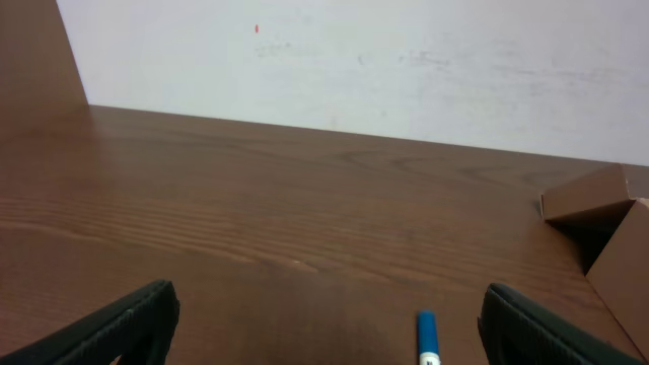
**Question:** Viewed in portrait after a clockwise quarter-turn, does the blue marker @ 427,323 lie toward the top or bottom?
**Answer:** Bottom

**Question:** After mirroring the image top-to-bottom, is the blue marker @ 427,323 on the left or right side?
**Answer:** Right

